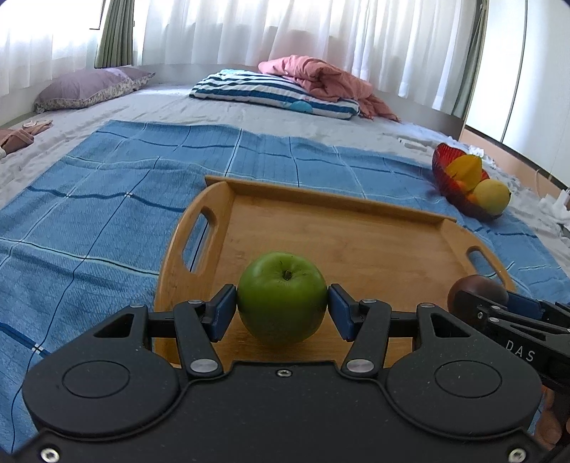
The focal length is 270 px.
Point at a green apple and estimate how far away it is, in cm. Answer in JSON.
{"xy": [282, 297], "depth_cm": 12.9}
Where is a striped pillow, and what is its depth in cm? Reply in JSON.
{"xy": [274, 93], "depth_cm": 93.8}
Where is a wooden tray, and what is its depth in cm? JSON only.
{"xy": [338, 228], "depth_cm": 30.0}
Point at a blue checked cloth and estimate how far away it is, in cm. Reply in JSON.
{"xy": [107, 214], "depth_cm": 24.7}
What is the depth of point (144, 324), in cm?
7.7
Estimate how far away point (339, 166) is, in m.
0.479
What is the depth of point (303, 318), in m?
0.130
